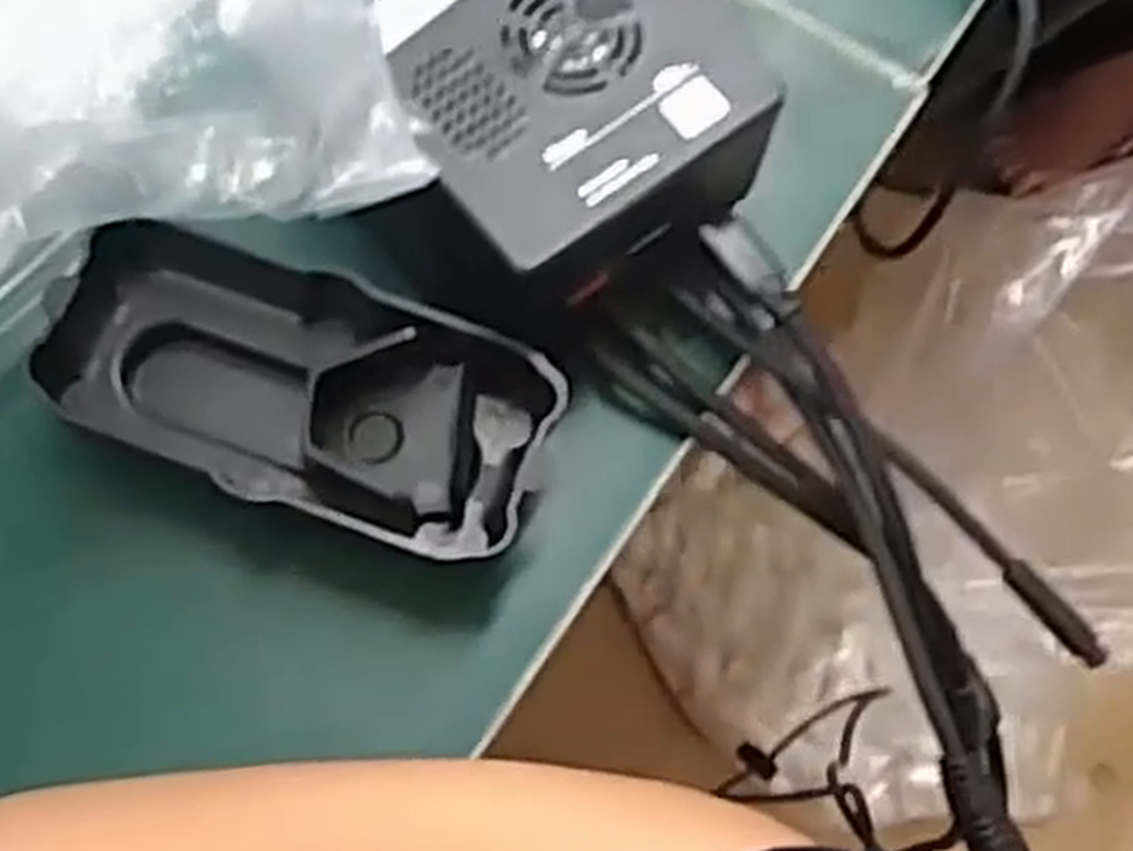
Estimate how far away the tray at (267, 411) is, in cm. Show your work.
Edges: (61, 311), (541, 476)
Physical size: about 11.3 cm
Size in pixels = sqrt((541 - 61)^2 + (476 - 311)^2) = 508 px
Focal length: about 1360 px
Depth = focal length * physical size / size in pixels = 1360 * 11.3 / 508 = 30.3 cm
